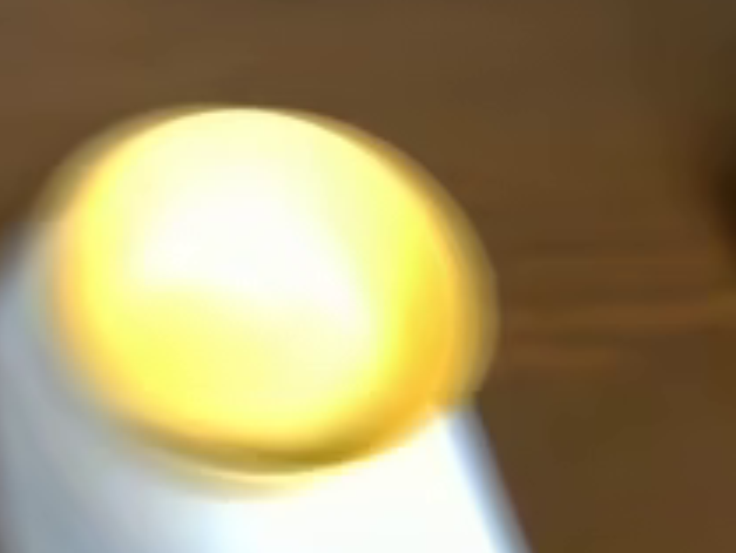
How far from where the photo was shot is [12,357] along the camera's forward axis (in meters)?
0.335

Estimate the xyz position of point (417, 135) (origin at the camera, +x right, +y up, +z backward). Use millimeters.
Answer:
(20, 57, -482)

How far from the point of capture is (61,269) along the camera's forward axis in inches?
11.88

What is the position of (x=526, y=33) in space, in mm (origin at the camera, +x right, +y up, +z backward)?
(72, 110, -538)

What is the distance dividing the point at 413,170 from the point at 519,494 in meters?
0.143

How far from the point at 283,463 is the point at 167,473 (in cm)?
3.5

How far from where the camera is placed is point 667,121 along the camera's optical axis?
0.530 m

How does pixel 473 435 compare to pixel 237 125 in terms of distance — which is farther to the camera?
pixel 473 435

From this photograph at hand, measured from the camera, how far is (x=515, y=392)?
1.385ft

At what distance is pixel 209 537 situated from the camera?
327 millimetres

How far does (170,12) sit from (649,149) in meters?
0.214

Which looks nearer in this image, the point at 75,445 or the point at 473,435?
the point at 75,445

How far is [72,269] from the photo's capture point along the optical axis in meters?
0.305

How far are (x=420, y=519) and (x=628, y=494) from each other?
0.096 m

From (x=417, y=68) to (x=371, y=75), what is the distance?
2.3 cm

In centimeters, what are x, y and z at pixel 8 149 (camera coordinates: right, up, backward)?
(-13.0, 4.5, -42.2)

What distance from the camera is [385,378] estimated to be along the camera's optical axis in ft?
1.158

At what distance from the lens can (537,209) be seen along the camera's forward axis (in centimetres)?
47.6

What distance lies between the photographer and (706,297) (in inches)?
18.73

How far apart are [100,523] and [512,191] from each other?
0.762 feet
